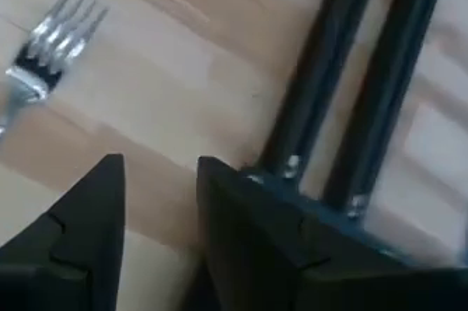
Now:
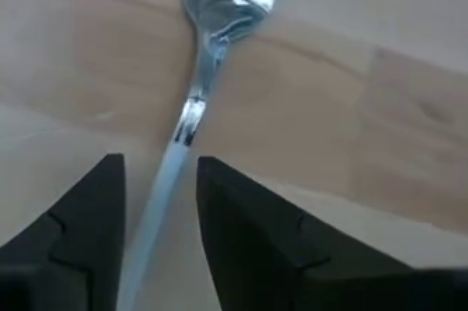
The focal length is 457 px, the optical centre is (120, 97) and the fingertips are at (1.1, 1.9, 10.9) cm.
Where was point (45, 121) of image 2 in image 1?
out of view
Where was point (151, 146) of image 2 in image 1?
out of view
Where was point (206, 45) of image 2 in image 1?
[14, 102]
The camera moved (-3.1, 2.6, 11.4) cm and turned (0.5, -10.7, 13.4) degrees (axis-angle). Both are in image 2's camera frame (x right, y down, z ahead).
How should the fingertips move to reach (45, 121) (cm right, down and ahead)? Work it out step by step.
In image 1: out of view, so can't triangulate
Depth ≈ 11.0 cm
Right of the camera = (x - centre x) * depth / focal length = (45 - 120) * 11.0 / 457 = -1.8 cm
Down from the camera = (y - centre y) * depth / focal length = (121 - 97) * 11.0 / 457 = 0.6 cm
Offset = (right, down, depth) - fingertips = (-1.8, 0.6, 11.0) - (1.1, 1.9, 10.9) = (-2.9, -1.3, 0.1) cm
Would the fingertips close on that exact spot? maybe
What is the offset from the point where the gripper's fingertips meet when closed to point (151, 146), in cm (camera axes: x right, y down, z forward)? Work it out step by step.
In image 1: out of view, so can't triangulate
Depth ≈ 11.1 cm
Right of the camera = (x - centre x) * depth / focal length = (151 - 120) * 11.1 / 457 = 0.8 cm
Down from the camera = (y - centre y) * depth / focal length = (146 - 97) * 11.1 / 457 = 1.2 cm
Offset = (right, down, depth) - fingertips = (0.8, 1.2, 11.1) - (1.1, 1.9, 10.9) = (-0.3, -0.7, 0.2) cm
Would the fingertips close on that exact spot? yes
